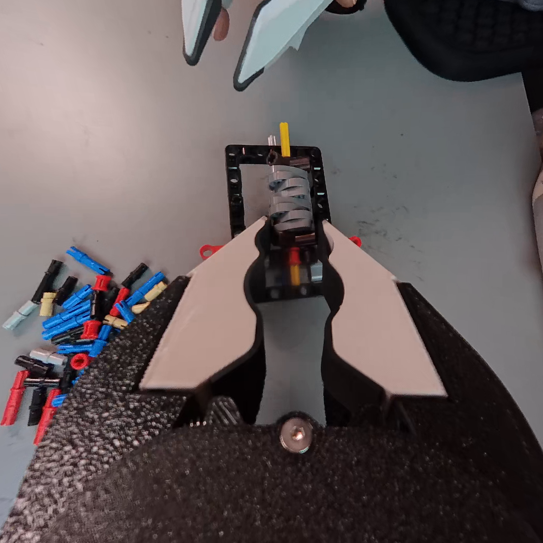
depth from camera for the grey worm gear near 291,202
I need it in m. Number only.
0.132
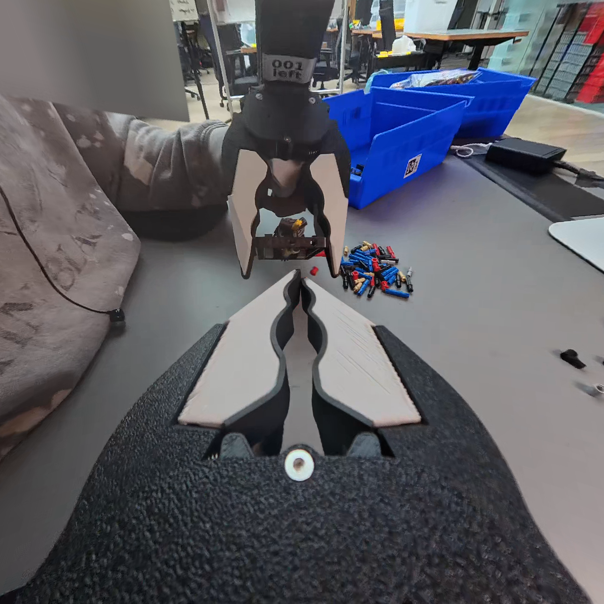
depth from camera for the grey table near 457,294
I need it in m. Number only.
0.266
